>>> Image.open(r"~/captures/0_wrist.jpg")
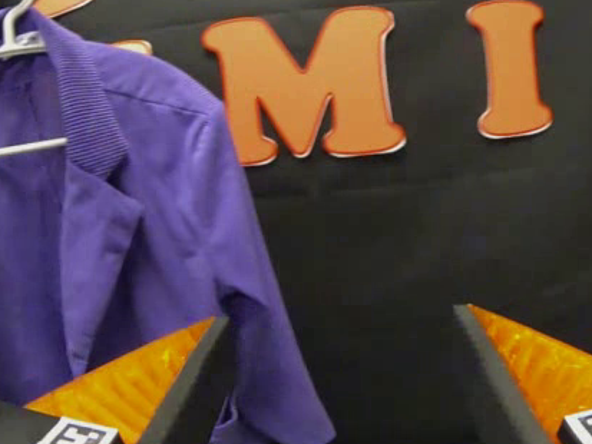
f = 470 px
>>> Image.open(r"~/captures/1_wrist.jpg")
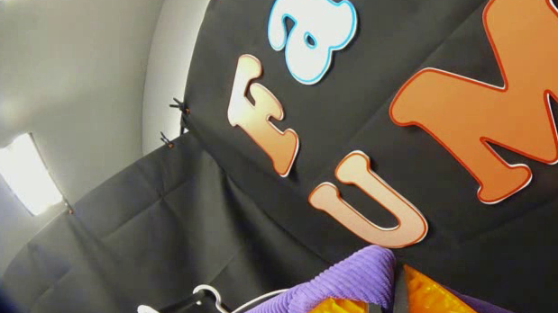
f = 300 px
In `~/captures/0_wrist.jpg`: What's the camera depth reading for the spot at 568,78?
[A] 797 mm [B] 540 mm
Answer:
A
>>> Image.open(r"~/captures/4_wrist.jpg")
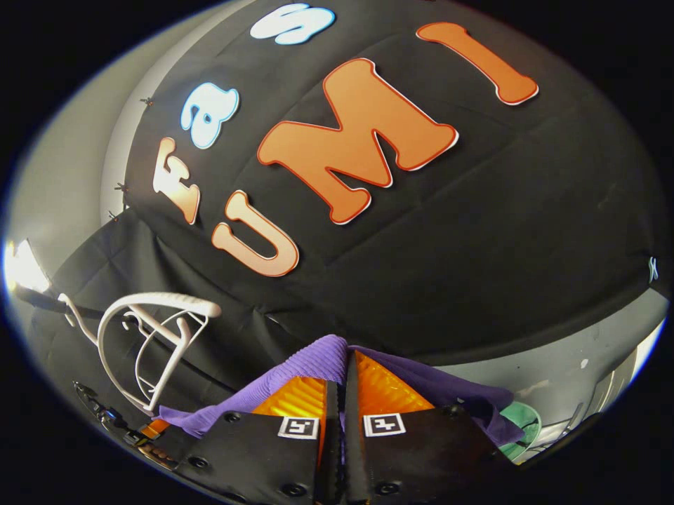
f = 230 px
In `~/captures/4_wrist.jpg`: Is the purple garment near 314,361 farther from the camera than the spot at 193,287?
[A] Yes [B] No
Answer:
B
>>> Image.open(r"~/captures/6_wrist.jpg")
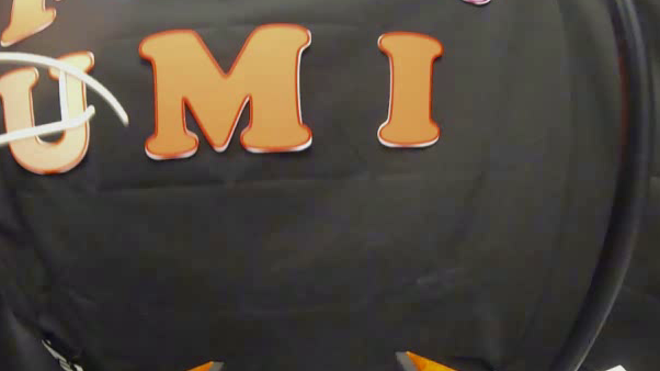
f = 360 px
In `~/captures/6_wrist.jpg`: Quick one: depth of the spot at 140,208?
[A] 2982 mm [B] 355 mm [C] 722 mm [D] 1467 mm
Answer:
C
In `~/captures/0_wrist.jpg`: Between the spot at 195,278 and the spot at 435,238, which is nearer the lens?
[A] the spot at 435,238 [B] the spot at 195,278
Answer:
B
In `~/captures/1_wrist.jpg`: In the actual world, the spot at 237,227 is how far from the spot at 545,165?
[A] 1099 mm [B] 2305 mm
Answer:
A
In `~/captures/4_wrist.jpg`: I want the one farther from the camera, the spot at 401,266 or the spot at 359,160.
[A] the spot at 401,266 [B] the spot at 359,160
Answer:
A
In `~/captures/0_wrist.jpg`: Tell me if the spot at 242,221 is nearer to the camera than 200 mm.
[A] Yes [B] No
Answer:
B
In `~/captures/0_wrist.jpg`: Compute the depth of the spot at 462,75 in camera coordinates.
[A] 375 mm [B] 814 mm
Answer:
B
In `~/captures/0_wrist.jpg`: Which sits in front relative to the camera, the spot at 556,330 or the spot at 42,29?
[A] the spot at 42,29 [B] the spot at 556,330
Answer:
A
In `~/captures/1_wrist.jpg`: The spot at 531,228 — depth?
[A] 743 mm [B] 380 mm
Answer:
B
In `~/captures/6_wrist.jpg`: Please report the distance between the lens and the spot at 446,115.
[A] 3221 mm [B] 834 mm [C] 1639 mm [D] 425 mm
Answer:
B
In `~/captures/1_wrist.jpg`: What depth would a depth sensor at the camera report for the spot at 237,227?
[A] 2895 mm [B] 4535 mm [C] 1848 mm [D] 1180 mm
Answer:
D
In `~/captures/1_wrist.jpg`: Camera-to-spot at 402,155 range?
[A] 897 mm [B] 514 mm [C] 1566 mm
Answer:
B
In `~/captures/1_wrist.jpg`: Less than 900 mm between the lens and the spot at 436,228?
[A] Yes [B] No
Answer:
A
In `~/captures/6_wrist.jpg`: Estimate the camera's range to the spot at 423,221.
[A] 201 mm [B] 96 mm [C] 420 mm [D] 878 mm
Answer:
D
